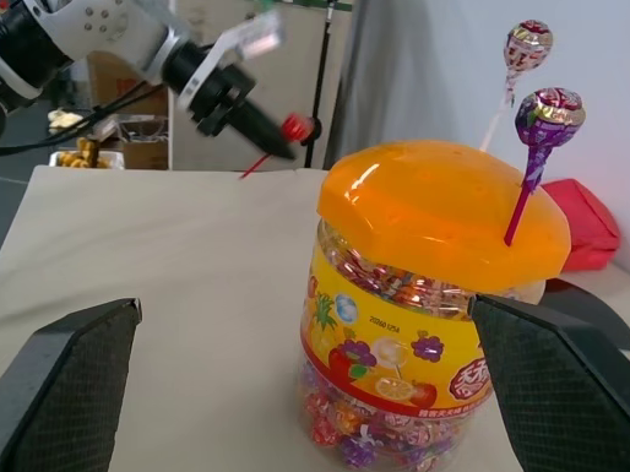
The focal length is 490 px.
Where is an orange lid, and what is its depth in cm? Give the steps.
Location: (424, 207)
Endpoints: (328, 176), (569, 247)
Span in the image = √((569 − 328)² + (247 − 176)²) = 251 px
True span ≈ 13.8 cm
Distance from the camera = focal length × true span ÷ span in the image = 490 × 13.8 ÷ 251 = 26.9 cm
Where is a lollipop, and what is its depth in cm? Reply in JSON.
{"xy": [550, 115], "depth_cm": 20.1}
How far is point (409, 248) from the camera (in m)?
0.244
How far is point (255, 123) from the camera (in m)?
0.411
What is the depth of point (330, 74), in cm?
123.3
